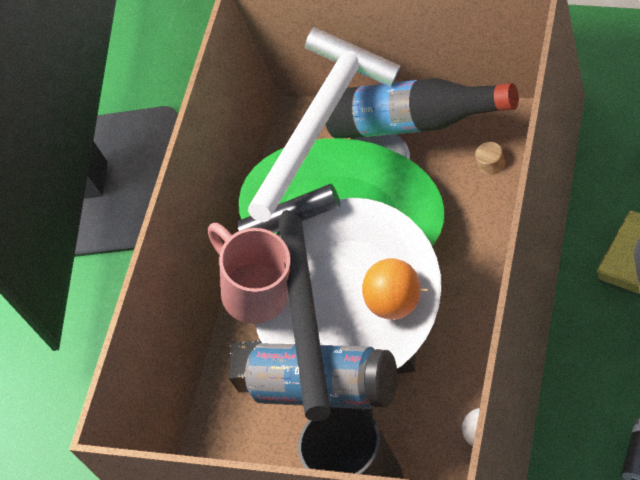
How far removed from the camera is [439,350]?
153.9 cm

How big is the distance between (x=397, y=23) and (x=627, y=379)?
0.490m

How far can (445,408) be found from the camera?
150.0 cm

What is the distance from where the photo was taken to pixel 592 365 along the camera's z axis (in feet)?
4.865

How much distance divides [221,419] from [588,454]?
0.412 m

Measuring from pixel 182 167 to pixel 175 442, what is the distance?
0.307m

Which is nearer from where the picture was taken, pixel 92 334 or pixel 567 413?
pixel 567 413

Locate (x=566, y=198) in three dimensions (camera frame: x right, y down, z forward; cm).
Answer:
(28.1, -4.7, 158.3)

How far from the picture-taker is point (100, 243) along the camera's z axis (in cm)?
174.3

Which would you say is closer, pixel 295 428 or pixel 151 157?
pixel 295 428

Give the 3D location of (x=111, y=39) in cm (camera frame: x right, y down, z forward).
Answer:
(-29.3, -28.1, 194.7)

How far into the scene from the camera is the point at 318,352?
1.353 m

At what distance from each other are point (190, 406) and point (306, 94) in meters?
0.448

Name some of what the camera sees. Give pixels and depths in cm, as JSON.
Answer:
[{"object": "monitor", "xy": [66, 155], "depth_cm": 166.7}, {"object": "hammer", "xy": [301, 291], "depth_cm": 140.2}]

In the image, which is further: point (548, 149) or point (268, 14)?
point (268, 14)

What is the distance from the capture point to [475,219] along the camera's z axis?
1.618m

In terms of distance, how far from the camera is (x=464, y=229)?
1.615 m

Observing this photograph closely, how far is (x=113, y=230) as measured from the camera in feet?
5.738
